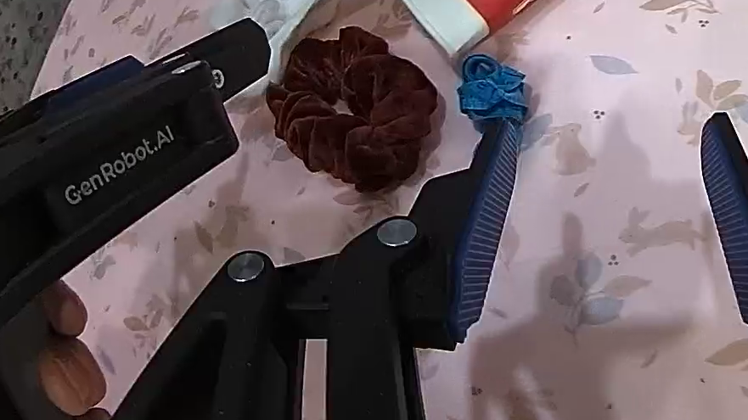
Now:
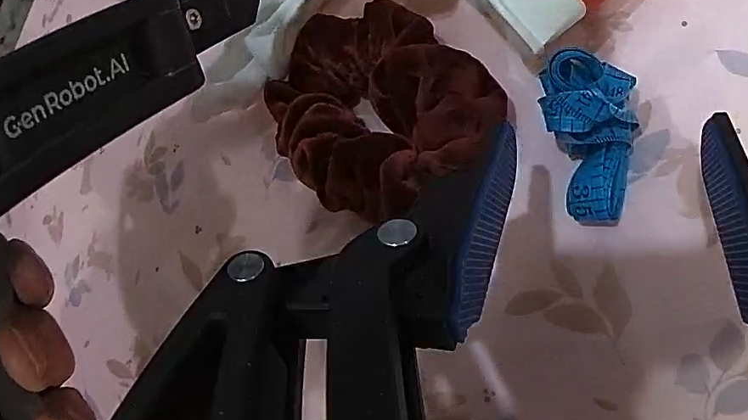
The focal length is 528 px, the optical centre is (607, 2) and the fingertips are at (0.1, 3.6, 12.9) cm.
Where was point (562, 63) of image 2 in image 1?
[471, 64]
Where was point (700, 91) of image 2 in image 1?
[576, 85]
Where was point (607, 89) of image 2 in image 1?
[500, 80]
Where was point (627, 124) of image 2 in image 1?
[516, 106]
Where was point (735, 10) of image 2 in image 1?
[609, 26]
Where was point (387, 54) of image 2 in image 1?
[354, 63]
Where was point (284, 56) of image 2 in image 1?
[281, 68]
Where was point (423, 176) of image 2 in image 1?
[376, 144]
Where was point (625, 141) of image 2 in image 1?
[514, 118]
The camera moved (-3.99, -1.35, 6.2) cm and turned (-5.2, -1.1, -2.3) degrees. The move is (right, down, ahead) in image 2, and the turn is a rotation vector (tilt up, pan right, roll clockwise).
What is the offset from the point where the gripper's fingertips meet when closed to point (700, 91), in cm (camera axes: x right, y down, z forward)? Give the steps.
Match in image 1: (576, 85)
Lens distortion: small
Without the rotation = (576, 85) rotated by (5.2, 1.1, 2.3) degrees = (584, 35)
Parallax in x = 584 - 700 = -116 px
Pixels from centre = 584 - 607 = -23 px
Depth = (focal length * move right - pixels from centre * move ahead) / parallax = (528 * (-3.99) - (-23) * 6.2) / (-116) = (-2106.72 - (-142.6)) / (-116) = -1964.12 / (-116) = 16.9 cm
Right of the camera = (x - centre x) * depth / focal length = (700 - 607) * 16.9 / 528 = 3.0 cm
Down from the camera = (y - centre y) * depth / focal length = (91 - 2) * 16.9 / 528 = 2.8 cm
Offset = (right, down, depth) - fingertips = (3.0, 2.8, 16.9) - (0.1, 3.6, 12.9) = (2.9, -0.8, 4.0) cm
Between the fingers? no
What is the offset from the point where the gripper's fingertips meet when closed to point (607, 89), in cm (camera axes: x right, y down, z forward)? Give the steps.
Match in image 1: (500, 80)
Lens distortion: small
Without the rotation = (500, 80) rotated by (5.2, 1.1, 2.3) degrees = (509, 27)
Parallax in x = 509 - 607 = -98 px
Pixels from centre = 509 - 607 = -98 px
Depth = (focal length * move right - pixels from centre * move ahead) / parallax = (528 * (-3.99) - (-98) * 6.2) / (-98) = (-2106.72 - (-607.6)) / (-98) = -1499.12 / (-98) = 15.3 cm
Right of the camera = (x - centre x) * depth / focal length = (607 - 607) * 15.3 / 528 = 0.0 cm
Down from the camera = (y - centre y) * depth / focal length = (89 - 2) * 15.3 / 528 = 2.5 cm
Offset = (right, down, depth) - fingertips = (0.0, 2.5, 15.3) - (0.1, 3.6, 12.9) = (-0.1, -1.1, 2.4) cm
Between the fingers? no
